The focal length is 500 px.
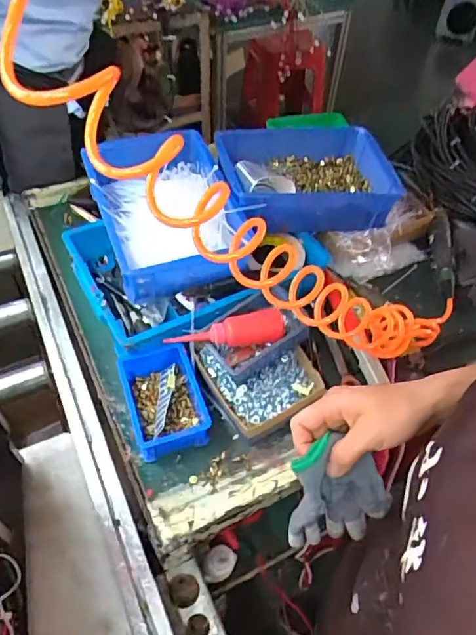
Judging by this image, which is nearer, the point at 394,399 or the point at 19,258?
the point at 394,399

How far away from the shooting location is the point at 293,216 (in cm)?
83.8

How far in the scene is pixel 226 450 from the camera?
68.2 cm

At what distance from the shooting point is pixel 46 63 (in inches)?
35.04

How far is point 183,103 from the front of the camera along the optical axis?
6.079 feet

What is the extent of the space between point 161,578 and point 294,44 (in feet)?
5.918

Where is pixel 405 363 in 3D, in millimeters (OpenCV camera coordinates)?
(258, 71, 764)

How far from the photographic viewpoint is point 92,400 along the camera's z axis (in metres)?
0.753

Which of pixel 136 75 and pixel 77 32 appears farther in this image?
pixel 136 75

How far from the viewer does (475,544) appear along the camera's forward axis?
22.0 centimetres

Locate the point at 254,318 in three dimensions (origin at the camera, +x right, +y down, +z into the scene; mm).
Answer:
(24, 1, 720)

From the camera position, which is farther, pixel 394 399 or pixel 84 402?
pixel 84 402

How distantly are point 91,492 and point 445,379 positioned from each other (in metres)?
0.476

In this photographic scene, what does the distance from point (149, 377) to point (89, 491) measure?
0.177 m

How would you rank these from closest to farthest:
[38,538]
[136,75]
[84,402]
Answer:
[38,538]
[84,402]
[136,75]

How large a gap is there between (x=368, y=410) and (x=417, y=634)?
203 mm

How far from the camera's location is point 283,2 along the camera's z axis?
168.9 cm

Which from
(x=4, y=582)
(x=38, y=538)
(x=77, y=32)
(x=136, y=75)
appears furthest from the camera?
(x=136, y=75)

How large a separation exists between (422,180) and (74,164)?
28.58 inches

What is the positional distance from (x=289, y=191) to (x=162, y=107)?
1667 millimetres

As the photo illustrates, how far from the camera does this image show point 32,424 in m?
1.488

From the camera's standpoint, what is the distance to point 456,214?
96.6 cm

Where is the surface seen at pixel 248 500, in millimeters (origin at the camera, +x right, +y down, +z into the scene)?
(13, 234, 636)
